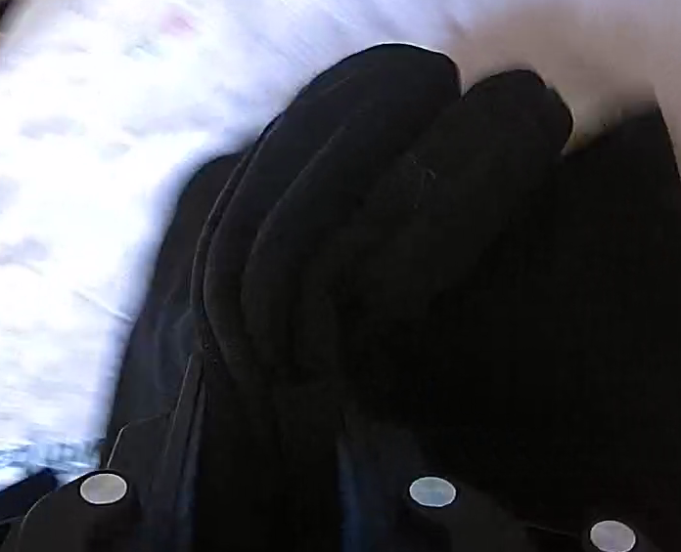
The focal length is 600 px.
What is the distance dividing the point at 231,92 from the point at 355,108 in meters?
0.266

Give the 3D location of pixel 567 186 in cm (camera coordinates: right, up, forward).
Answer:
(7.4, 2.8, 18.3)

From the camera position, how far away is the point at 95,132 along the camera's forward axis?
470 mm

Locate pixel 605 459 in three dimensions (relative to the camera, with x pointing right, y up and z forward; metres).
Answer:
(0.072, -0.050, 0.145)

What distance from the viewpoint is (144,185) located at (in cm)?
38.6

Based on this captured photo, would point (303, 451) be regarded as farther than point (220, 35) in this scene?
No

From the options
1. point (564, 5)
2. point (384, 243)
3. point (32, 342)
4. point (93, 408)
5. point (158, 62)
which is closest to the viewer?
point (384, 243)

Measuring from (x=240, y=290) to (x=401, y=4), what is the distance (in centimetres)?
27.3

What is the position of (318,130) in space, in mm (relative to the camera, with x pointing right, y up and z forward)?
(-5, 33, 133)

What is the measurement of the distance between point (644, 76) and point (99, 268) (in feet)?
1.131

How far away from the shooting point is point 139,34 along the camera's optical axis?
0.514m

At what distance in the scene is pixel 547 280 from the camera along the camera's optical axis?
6.73 inches

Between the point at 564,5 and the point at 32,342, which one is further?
the point at 32,342

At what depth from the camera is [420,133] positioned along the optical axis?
0.474 feet

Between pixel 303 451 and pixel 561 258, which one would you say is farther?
pixel 561 258

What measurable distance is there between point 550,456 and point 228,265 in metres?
0.099

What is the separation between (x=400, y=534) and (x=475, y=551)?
11 mm

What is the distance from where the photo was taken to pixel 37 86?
0.585m

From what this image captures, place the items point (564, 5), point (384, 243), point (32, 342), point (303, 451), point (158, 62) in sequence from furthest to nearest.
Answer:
point (158, 62)
point (32, 342)
point (564, 5)
point (384, 243)
point (303, 451)

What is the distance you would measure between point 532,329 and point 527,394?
0.019m

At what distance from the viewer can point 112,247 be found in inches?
15.11

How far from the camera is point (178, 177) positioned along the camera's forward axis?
1.195 feet

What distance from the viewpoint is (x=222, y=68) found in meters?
0.401
